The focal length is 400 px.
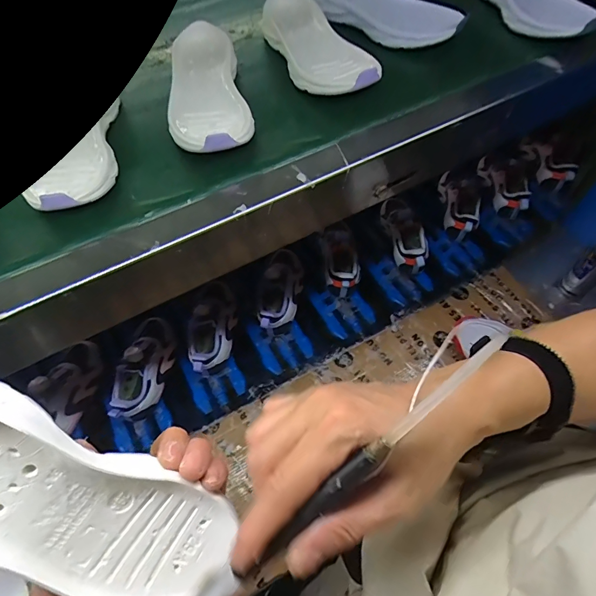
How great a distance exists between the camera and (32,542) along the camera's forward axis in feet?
0.70

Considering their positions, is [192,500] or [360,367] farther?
[360,367]

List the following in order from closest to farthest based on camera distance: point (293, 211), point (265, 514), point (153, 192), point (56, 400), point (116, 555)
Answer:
point (265, 514) → point (116, 555) → point (153, 192) → point (56, 400) → point (293, 211)

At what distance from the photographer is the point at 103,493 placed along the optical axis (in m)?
0.23

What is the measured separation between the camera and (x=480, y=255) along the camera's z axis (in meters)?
0.79

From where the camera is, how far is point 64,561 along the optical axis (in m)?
0.22

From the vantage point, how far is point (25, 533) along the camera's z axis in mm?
211

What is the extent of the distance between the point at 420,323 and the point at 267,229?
1.058 feet

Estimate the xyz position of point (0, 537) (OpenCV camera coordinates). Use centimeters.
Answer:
(-15.1, 12.2, 20.2)

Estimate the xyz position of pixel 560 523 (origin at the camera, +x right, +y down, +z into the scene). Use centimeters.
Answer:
(15.2, 13.1, 23.1)

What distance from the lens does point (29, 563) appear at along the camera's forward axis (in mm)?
209

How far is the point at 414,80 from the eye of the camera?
1.525ft

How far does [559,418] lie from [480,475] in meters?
0.09

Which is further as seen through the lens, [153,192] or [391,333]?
[391,333]

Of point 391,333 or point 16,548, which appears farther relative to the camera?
point 391,333

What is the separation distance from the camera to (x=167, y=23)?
1.572 feet

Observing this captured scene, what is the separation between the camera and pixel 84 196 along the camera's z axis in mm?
341

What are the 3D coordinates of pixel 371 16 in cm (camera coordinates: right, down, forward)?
(8.4, -32.0, 45.2)

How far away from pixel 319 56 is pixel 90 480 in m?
0.45

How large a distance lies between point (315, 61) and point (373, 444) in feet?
1.33

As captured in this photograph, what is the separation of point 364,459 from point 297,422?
0.137 feet

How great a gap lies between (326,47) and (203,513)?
462 millimetres

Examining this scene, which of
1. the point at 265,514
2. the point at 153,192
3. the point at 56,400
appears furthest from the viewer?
the point at 56,400
